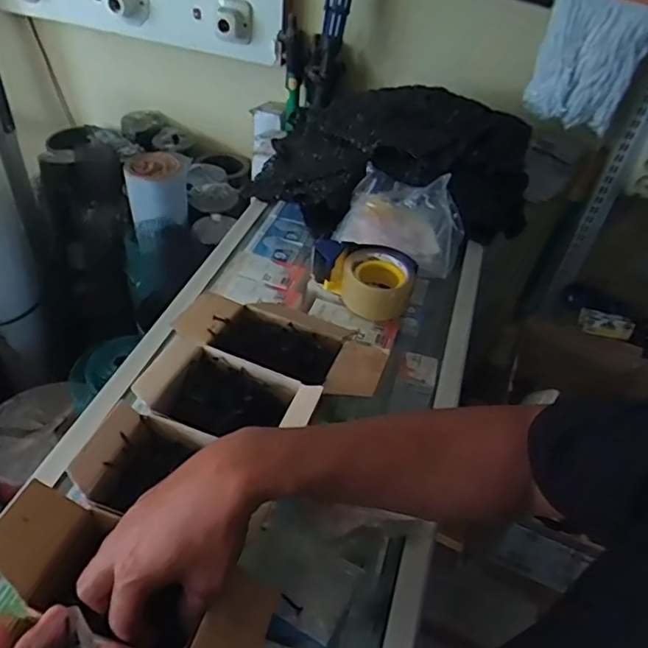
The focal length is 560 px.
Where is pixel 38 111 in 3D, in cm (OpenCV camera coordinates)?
(-85.0, -63.3, 166.1)

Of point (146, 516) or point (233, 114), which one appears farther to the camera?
point (233, 114)

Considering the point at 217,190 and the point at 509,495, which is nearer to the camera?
the point at 509,495

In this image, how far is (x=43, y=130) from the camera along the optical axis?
1697 millimetres

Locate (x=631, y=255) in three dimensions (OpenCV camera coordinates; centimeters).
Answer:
(70.4, -15.8, 127.7)

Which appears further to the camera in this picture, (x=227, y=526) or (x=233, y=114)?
(x=233, y=114)

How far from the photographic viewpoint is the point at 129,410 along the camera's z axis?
0.499 m

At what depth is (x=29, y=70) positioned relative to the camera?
5.223 ft

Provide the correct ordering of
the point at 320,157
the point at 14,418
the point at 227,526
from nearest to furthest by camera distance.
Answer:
1. the point at 227,526
2. the point at 320,157
3. the point at 14,418

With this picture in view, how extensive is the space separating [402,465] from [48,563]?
0.272 m

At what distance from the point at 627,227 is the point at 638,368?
1.217 feet

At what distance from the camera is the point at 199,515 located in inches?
14.19

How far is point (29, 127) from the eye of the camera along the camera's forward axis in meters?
1.670

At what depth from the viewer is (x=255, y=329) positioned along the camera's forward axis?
630mm

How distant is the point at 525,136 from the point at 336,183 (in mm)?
430

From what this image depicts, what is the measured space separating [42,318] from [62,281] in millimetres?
146

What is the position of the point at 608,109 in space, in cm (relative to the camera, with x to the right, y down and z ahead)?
(56.4, -42.5, 110.4)

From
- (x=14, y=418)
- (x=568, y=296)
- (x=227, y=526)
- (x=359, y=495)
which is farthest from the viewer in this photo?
(x=568, y=296)

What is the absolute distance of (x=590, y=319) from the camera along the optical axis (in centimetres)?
136.6

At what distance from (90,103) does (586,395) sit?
1528mm

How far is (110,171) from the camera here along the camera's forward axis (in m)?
1.293

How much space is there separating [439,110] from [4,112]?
1290 millimetres

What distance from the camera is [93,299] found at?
1470 millimetres
